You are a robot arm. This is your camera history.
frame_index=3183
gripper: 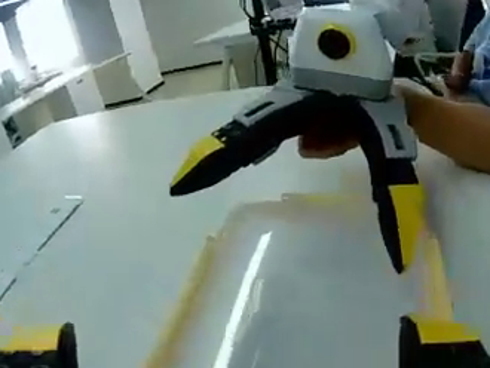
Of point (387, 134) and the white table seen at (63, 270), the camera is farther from the white table seen at (63, 270).
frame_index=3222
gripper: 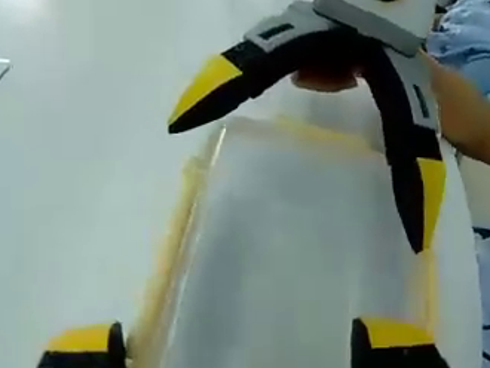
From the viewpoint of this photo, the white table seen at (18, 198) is 0.209 meters away.
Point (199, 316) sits 0.190 meters from the camera.
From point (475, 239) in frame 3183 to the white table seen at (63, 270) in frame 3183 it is 0.443 meters.
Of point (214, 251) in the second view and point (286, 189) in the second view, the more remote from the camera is point (286, 189) in the second view.
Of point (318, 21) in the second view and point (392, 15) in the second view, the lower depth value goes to point (392, 15) in the second view.
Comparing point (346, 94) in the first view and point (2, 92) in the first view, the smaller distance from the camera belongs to point (346, 94) in the first view.
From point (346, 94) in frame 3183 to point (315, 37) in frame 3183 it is 0.048 meters.
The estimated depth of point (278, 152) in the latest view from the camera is 0.278 meters.
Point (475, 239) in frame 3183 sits 0.234 meters from the camera.
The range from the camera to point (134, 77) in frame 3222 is 0.305 meters.
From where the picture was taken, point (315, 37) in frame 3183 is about 0.194 meters away.
